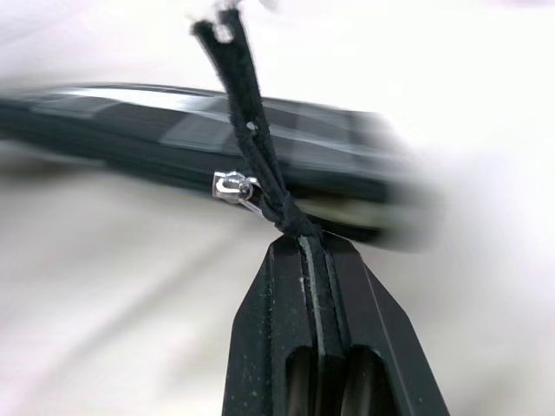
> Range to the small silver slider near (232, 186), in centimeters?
9.3 centimeters.
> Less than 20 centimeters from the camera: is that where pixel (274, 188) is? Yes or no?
Yes.
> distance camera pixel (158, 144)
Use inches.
4.2 inches.
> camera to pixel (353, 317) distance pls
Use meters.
0.060 meters.
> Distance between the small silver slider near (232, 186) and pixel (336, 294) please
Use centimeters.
4.2 centimeters.
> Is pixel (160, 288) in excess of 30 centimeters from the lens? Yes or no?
No.
